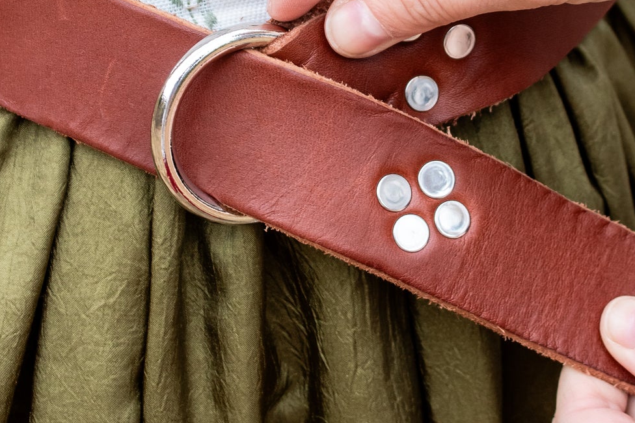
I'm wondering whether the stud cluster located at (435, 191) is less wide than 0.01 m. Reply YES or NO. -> NO
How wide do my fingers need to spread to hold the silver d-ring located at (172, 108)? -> Something like 0.045 m.
